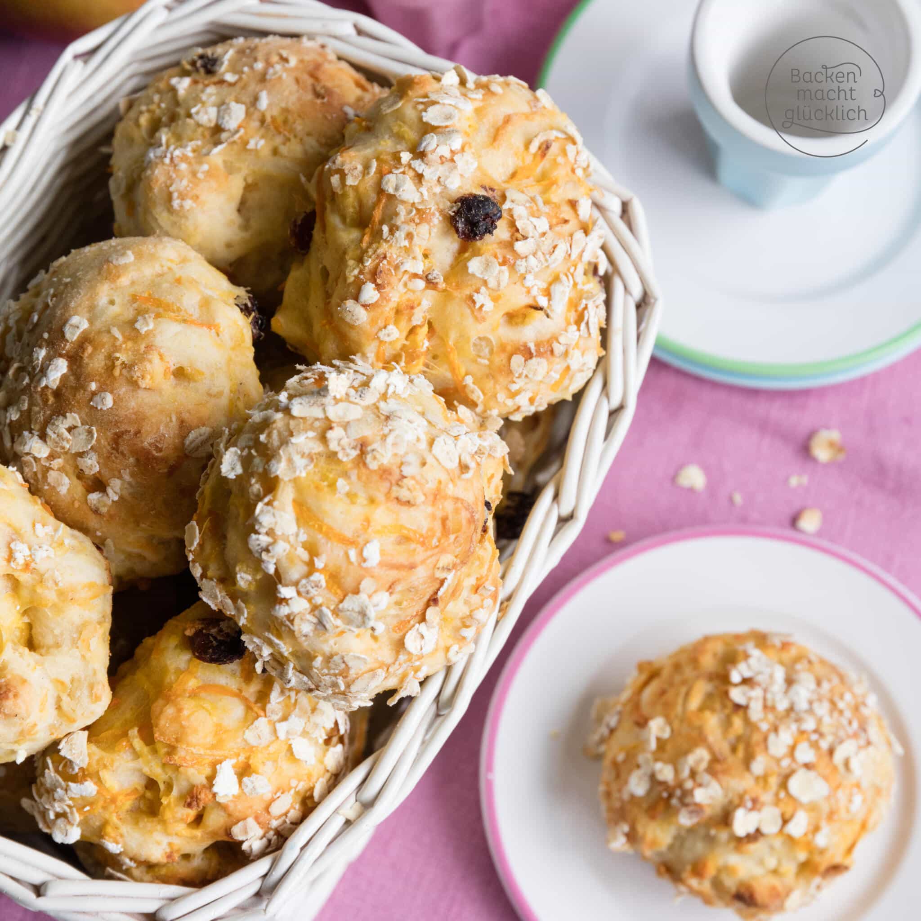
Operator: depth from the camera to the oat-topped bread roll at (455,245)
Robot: ~35.3 cm
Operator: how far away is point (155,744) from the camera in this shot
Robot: ~35.8 cm
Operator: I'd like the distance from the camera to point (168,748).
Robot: ~35.6 cm
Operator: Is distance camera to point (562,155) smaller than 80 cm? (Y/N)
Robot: Y
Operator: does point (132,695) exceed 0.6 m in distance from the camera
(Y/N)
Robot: N
